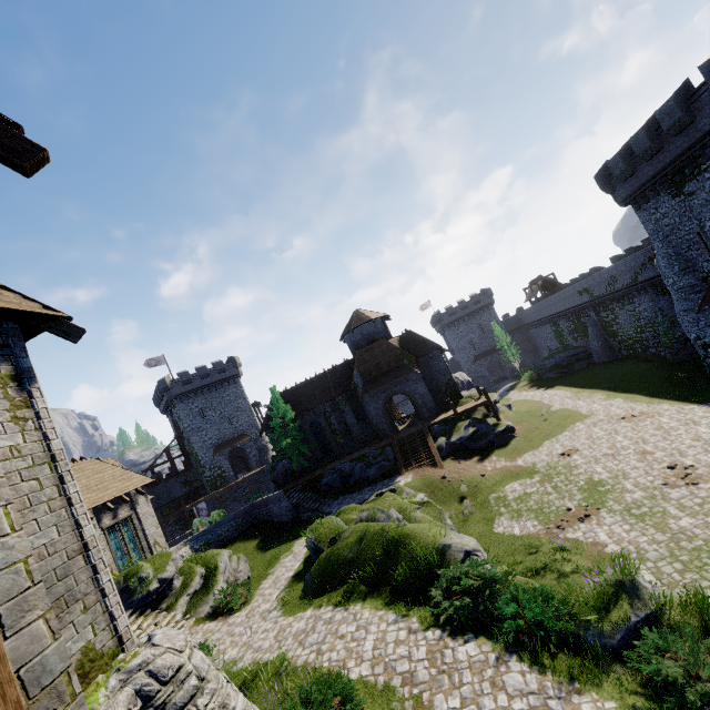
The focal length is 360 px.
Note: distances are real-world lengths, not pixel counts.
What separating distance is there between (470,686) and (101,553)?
817 cm

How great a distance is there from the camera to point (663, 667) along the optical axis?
6.47 m

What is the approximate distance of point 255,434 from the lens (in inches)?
2128

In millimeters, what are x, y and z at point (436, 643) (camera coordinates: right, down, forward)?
(2134, 7562, 9289)

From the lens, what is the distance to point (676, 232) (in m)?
23.9

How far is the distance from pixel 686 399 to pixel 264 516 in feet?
104

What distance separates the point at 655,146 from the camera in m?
21.5

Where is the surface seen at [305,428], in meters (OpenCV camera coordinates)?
(-5.45, 8.14, 39.19)

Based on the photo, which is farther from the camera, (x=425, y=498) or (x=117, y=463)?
(x=117, y=463)

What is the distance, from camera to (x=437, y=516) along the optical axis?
19422mm

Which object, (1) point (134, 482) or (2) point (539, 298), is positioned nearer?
(1) point (134, 482)

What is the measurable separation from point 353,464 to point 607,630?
2466 cm

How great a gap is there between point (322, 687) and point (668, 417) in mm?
24058

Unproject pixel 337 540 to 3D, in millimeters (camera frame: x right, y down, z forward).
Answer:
(-800, 8645, 16516)

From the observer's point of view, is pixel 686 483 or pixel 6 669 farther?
pixel 686 483

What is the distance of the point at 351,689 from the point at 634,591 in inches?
274

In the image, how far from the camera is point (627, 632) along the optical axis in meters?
7.61

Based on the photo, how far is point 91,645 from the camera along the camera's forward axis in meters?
5.08

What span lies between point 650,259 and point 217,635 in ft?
132

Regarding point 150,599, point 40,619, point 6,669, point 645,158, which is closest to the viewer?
point 6,669

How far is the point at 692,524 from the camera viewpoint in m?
12.7

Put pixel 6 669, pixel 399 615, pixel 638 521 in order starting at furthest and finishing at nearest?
1. pixel 638 521
2. pixel 399 615
3. pixel 6 669

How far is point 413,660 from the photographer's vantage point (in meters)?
9.05
